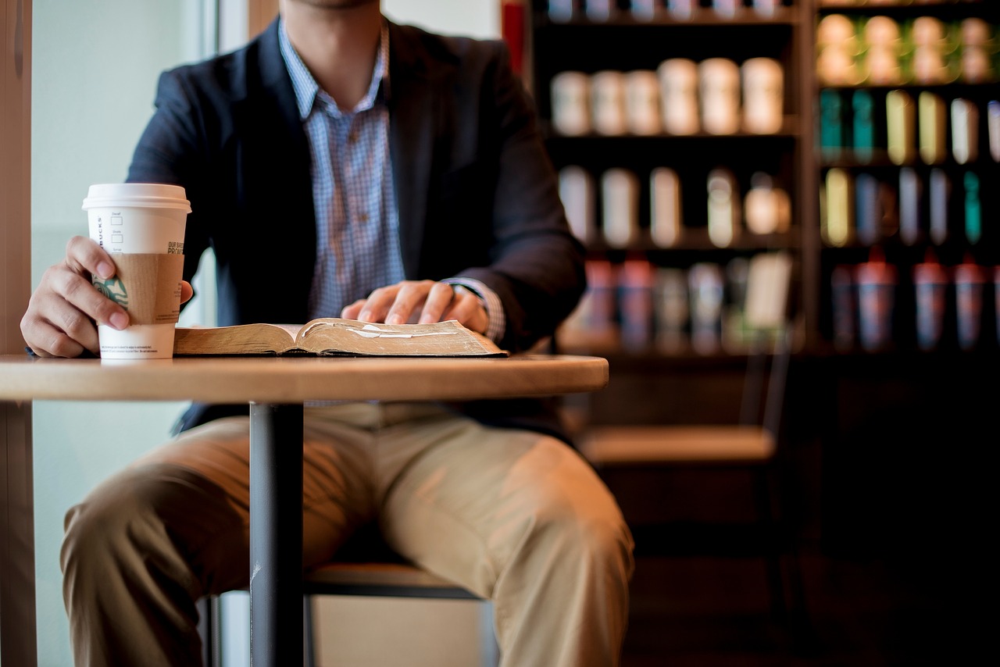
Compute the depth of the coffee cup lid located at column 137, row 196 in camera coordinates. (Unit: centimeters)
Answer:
About 108.5 cm from the camera.
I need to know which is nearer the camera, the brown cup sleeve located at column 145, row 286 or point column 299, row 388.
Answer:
The closer one is point column 299, row 388.
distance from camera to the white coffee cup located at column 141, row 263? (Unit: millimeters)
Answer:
Its depth is about 1088 mm.
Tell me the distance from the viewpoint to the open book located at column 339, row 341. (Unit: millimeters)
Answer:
1146 mm or so.
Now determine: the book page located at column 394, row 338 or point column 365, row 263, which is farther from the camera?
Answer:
Point column 365, row 263 is further.
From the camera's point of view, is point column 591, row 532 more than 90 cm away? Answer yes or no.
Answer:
Yes
